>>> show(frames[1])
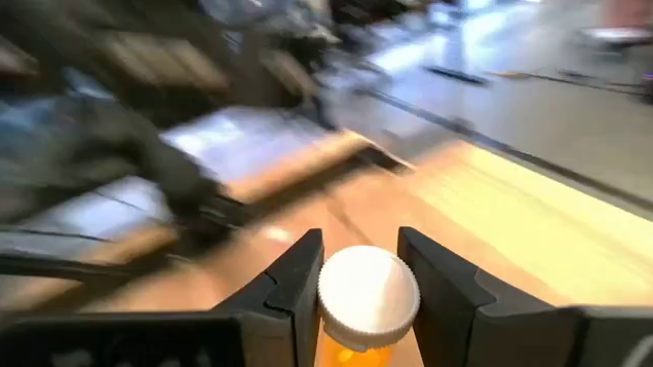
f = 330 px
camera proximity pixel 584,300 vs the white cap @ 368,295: the white cap @ 368,295
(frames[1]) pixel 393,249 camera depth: 313 millimetres
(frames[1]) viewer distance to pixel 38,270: 478 millimetres
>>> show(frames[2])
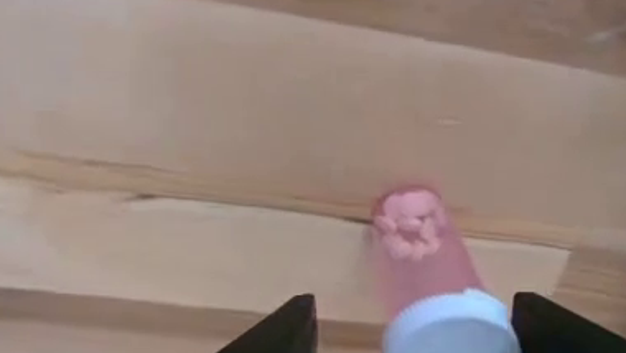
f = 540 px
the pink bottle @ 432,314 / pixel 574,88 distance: 82 millimetres
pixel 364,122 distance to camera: 142 millimetres
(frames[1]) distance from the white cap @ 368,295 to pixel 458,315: 22 millimetres
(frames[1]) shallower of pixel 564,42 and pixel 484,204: pixel 484,204
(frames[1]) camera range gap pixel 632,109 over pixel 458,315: 1977 millimetres
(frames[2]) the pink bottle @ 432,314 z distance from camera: 94 millimetres
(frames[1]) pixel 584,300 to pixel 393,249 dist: 148 millimetres
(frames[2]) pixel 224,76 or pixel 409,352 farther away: pixel 224,76
